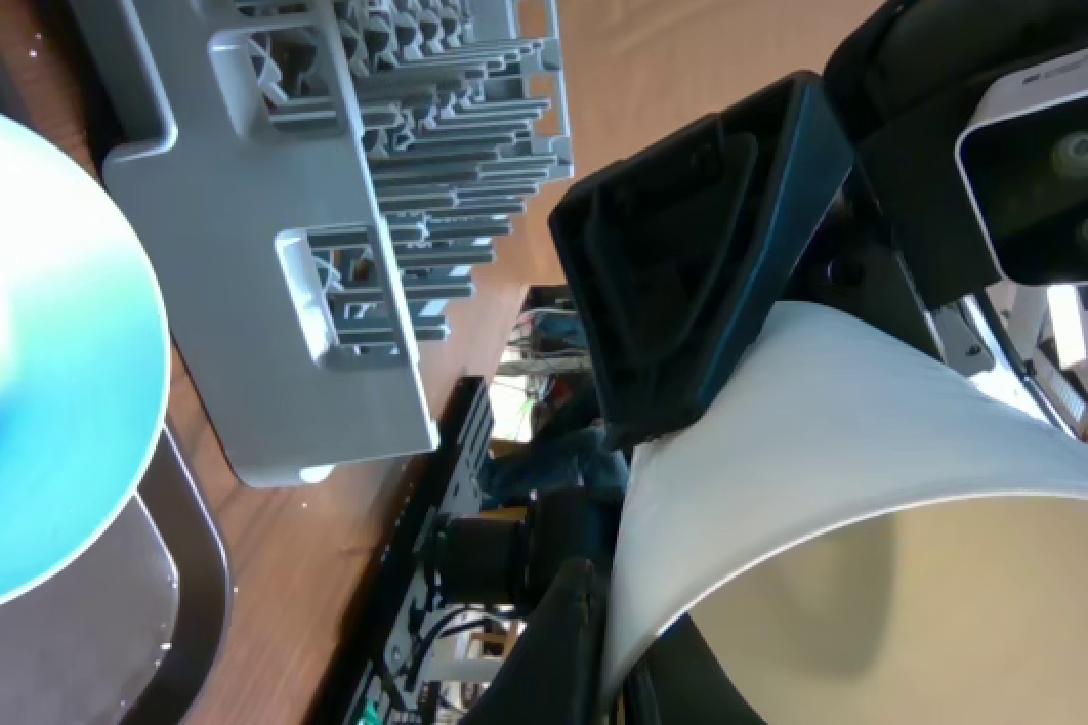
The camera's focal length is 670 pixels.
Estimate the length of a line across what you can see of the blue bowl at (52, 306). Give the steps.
Real size ≈ 11.0 cm
Opposite edges: (55, 148), (55, 572)
Apparent size = 572 - 148 = 424 px
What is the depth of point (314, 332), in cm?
28.0
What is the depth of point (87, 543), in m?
0.176
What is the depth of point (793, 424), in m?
0.075
